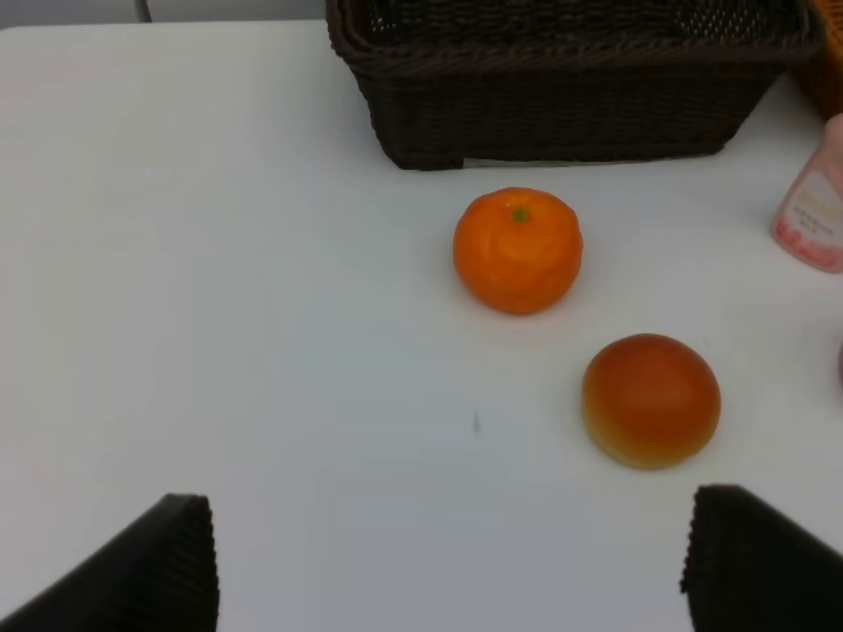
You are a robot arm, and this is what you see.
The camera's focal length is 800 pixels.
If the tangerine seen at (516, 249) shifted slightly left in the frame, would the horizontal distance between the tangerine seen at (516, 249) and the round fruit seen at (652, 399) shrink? No
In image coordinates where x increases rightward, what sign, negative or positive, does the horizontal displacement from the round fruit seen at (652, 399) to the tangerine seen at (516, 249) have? Negative
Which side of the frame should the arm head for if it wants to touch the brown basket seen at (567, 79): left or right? Right
